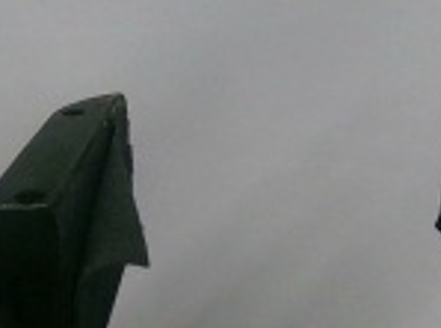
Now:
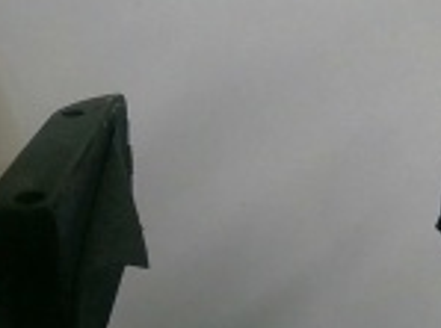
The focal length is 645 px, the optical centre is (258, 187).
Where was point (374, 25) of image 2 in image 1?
[316, 304]
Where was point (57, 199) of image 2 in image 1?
on the gripper
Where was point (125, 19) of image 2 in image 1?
out of view
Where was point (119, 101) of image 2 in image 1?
on the gripper
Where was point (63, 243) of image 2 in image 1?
on the gripper
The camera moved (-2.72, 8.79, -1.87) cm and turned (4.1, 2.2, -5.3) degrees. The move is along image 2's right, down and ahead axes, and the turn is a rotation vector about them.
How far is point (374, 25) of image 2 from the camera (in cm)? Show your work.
Same point in image 1: (316, 304)
Lens distortion: small
Without the rotation = (316, 304) rotated by (-4.1, -2.2, 5.3) degrees = (279, 356)
Shift in y = 356 − 25 = 331 px
Pixels from centre = 356 − 187 = 169 px
Depth = (focal length × move down − pixels from centre × move ahead) / shift = (645 × 8.79 − 169 × (-1.87)) / 331 = (5669.55 − (-316.03)) / 331 = 5985.58 / 331 = 18.1 cm
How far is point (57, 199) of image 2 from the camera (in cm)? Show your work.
Same point in image 1: it moves with the camera, so can't triangulate
Estimated depth ≈ 7.8 cm
